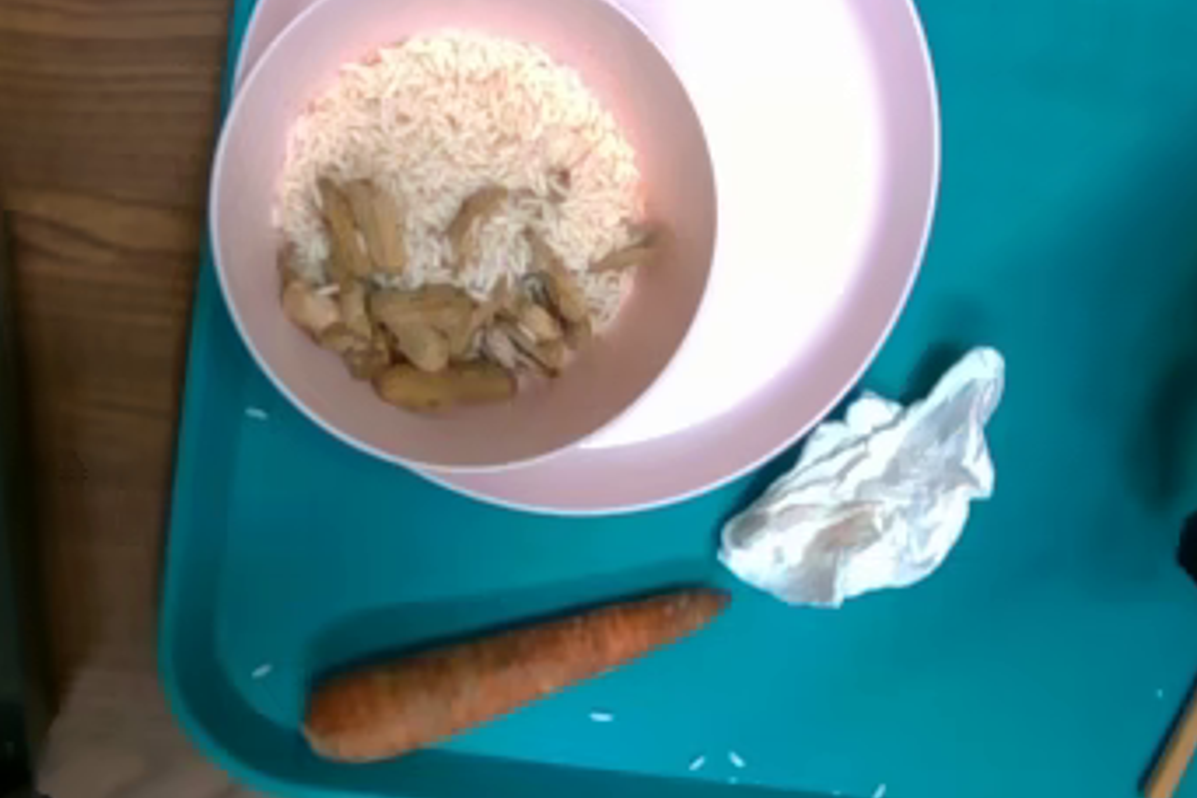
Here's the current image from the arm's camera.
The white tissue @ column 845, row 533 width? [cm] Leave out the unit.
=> 5
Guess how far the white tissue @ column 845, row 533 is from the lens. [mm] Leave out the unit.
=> 320
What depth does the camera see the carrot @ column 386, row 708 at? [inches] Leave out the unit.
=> 13
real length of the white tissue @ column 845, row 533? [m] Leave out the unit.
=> 0.09
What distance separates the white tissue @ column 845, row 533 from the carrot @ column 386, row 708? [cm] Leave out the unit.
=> 14
